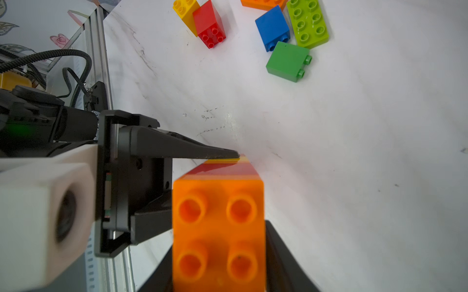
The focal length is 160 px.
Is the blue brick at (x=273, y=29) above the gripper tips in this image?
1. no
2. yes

2

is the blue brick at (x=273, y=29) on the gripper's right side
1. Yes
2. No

1

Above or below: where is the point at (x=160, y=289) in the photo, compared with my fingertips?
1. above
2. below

2

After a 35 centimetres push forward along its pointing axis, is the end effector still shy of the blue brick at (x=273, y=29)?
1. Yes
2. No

2

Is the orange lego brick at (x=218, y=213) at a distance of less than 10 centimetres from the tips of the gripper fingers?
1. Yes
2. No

1

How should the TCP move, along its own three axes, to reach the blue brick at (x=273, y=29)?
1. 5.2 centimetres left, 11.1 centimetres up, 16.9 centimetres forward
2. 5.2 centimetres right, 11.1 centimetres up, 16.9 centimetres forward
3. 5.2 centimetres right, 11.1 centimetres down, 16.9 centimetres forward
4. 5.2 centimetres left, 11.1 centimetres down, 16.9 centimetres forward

2

